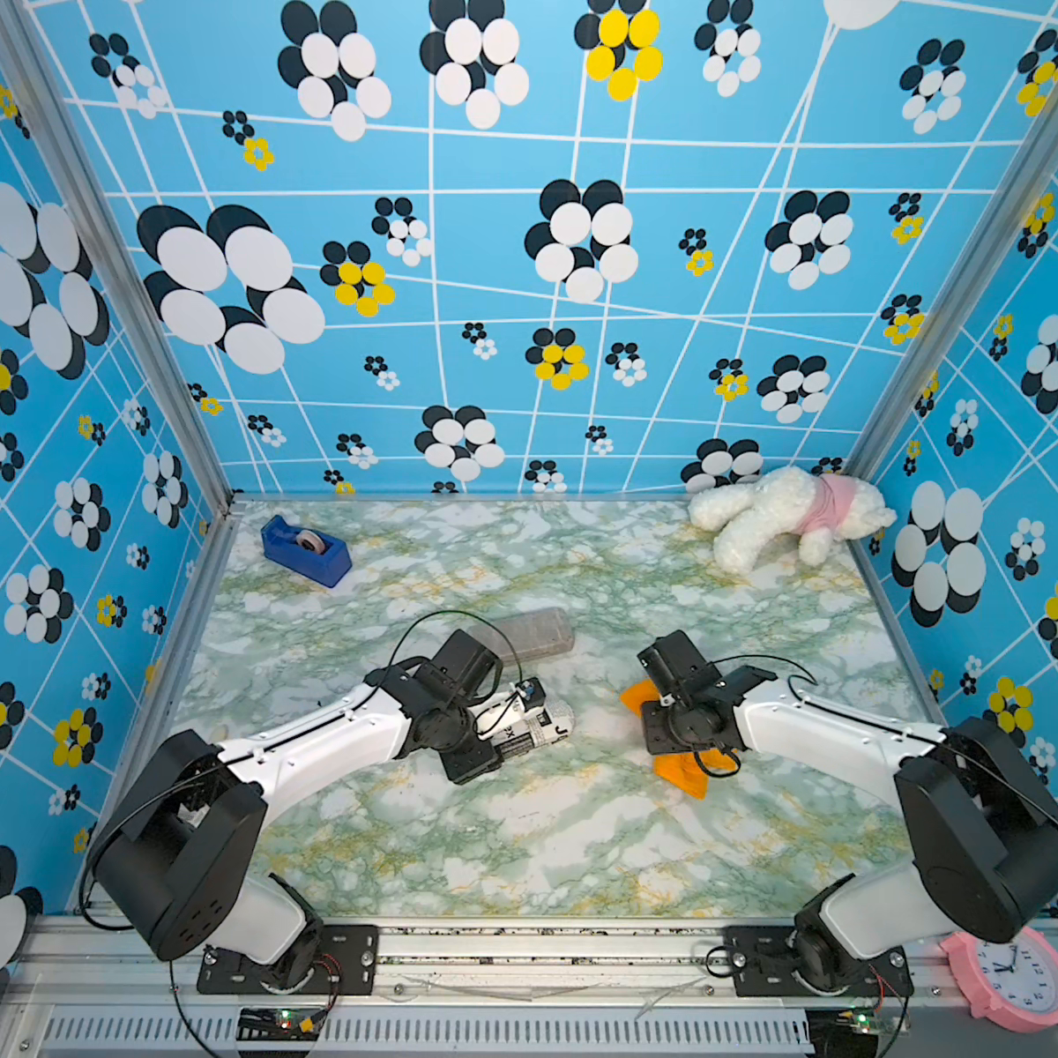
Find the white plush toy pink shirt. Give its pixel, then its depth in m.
(818, 508), 1.078 m
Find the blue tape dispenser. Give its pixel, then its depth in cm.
(322, 559), 106.4 cm
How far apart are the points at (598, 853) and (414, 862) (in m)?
0.235
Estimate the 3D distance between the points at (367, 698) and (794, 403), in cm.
90.1
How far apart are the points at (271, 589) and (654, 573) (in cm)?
65.4
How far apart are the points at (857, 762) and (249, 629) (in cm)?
86.0
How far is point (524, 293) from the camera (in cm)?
96.4
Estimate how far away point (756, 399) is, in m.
1.106
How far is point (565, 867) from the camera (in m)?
0.822
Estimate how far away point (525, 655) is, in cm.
99.0
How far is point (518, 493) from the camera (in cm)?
127.0
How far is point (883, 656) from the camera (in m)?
1.019
